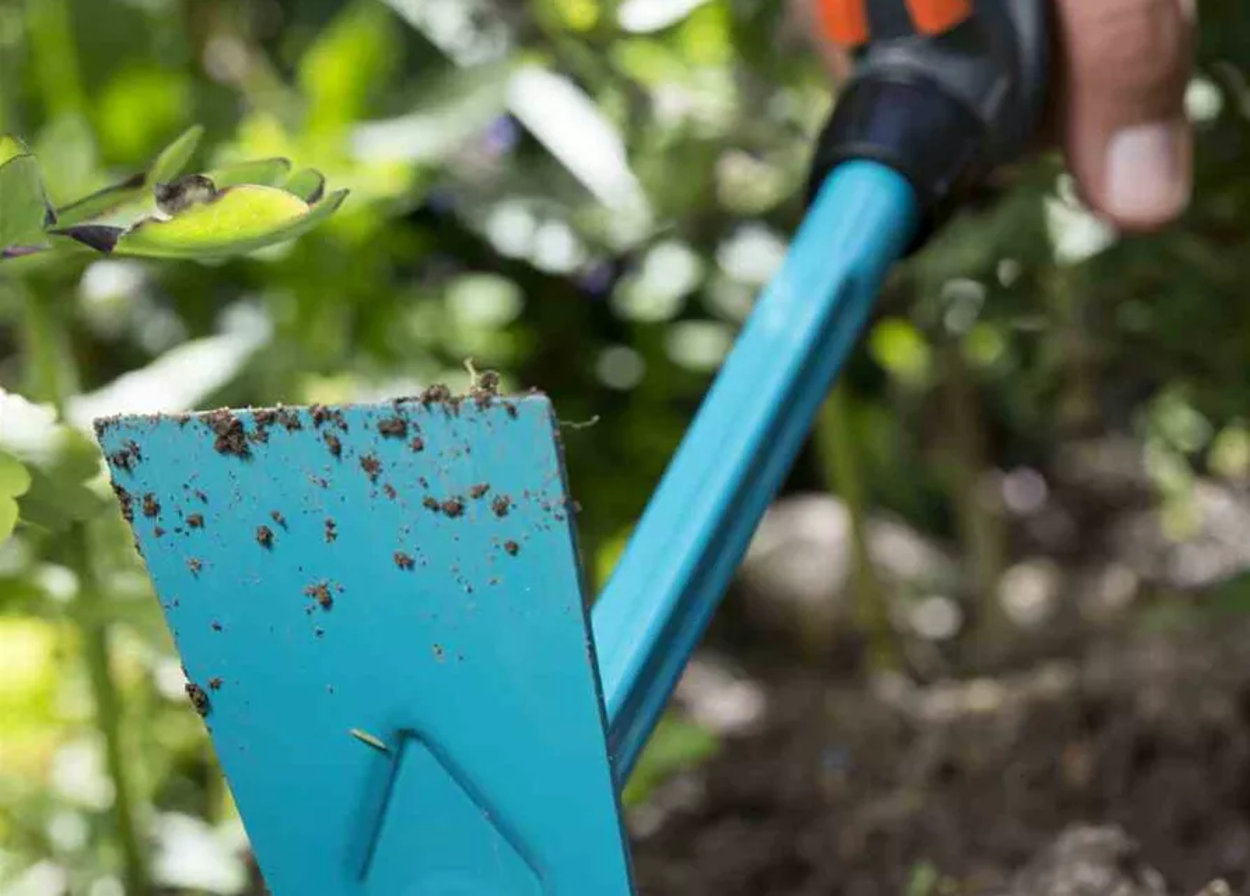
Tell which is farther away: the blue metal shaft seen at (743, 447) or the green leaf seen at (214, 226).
blue metal shaft
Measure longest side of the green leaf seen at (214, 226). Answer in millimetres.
42
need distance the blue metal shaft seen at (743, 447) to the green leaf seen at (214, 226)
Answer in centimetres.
10.4
